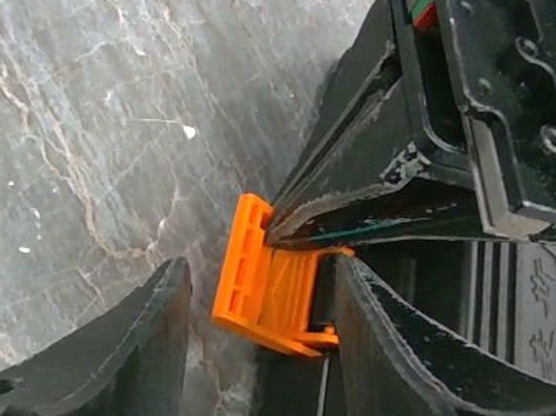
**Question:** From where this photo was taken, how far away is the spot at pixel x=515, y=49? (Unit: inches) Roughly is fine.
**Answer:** 4 in

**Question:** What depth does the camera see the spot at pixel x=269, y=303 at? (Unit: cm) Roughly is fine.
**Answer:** 18 cm

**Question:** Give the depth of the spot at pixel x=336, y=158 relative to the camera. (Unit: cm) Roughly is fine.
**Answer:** 15 cm

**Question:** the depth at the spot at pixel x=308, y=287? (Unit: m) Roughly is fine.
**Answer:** 0.19 m

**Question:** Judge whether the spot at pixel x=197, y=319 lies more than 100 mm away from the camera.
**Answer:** yes

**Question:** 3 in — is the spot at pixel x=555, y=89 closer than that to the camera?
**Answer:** no

